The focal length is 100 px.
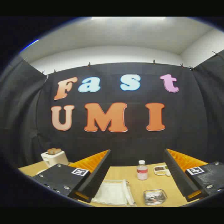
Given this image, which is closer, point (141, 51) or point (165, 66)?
point (165, 66)

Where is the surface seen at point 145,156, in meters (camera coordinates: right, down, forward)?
(0.233, 0.379, 0.665)

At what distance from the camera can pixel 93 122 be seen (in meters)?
0.752

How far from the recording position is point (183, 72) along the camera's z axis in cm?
72.3

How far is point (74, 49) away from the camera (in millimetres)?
1233

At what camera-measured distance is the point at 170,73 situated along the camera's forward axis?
746 millimetres

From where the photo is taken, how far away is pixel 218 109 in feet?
1.499

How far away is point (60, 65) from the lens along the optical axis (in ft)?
3.875

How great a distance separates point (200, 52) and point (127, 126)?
4.845ft

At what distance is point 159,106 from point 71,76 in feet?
2.705

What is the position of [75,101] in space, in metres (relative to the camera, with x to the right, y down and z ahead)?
(-0.307, -0.104, 0.799)

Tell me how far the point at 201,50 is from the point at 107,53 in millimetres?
1320

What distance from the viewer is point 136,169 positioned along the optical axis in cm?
59.8

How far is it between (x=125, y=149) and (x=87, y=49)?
1.555m

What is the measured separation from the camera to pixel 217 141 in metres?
0.432

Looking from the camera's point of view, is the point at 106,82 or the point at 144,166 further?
the point at 106,82

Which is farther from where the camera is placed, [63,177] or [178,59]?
[178,59]
